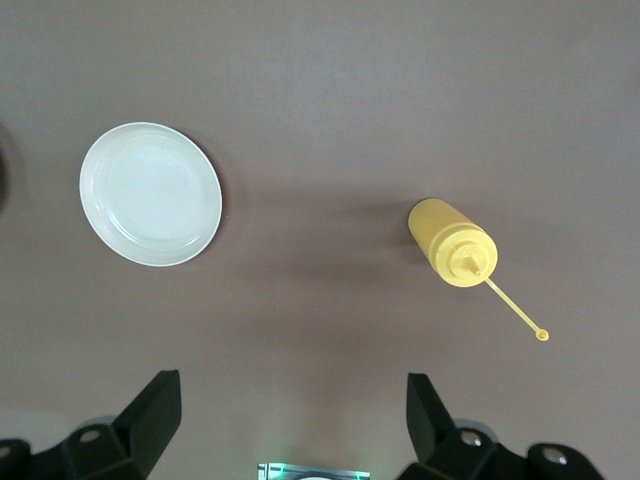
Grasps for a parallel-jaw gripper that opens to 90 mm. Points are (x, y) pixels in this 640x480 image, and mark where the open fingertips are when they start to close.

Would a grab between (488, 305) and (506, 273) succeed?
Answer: Yes

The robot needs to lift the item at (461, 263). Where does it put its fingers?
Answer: [[439, 285], [496, 228]]

